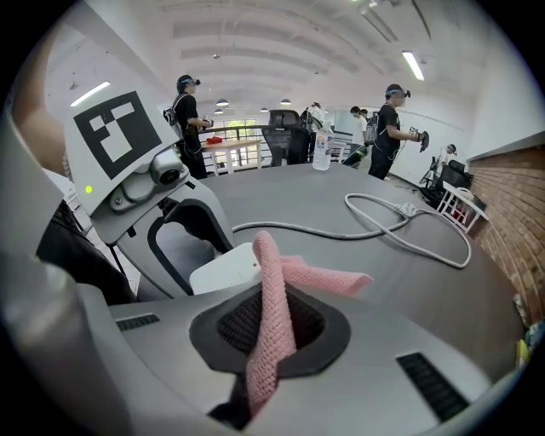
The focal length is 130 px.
Give me the depth of pixel (305,300). (in centimetres) 7.4
I need to know: is pixel (347,216) nearer the camera than the pink cloth at (273,289) is? (yes/no) No.
How much extra depth does pixel (250,166) have over pixel (193,287)? (in centimetres) 305.5
